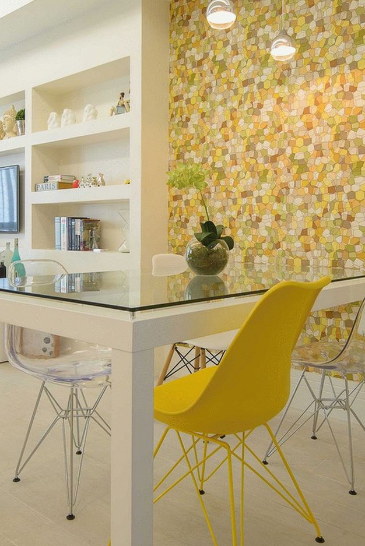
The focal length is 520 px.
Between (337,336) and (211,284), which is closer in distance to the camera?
(211,284)

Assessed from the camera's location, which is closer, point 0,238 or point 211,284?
point 211,284

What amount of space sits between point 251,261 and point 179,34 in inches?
68.6

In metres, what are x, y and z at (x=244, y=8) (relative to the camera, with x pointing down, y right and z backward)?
(-1.73, 0.40, -3.32)

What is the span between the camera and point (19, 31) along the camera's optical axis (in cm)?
430

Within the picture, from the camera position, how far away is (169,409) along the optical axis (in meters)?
1.55

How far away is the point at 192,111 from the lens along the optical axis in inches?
143

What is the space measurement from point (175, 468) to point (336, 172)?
1805mm

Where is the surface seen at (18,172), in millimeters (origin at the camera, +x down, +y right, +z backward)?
(-959, -1560, -4933)

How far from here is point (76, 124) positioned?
4.06 metres

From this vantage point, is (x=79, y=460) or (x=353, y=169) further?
(x=353, y=169)

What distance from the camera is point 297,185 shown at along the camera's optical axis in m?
3.14

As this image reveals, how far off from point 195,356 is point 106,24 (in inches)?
99.2

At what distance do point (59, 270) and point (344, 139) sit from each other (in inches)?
106

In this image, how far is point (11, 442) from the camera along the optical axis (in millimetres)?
2556

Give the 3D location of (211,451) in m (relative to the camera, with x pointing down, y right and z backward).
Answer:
(0.83, 0.13, -2.51)

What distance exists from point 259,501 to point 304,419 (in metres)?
1.01

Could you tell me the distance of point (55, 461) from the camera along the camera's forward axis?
238cm

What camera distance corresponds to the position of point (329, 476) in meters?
2.26

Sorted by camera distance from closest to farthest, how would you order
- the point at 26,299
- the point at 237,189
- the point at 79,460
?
1. the point at 26,299
2. the point at 79,460
3. the point at 237,189

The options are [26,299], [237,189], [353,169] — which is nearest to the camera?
[26,299]

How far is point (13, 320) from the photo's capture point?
1678mm

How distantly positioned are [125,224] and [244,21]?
1.72 metres
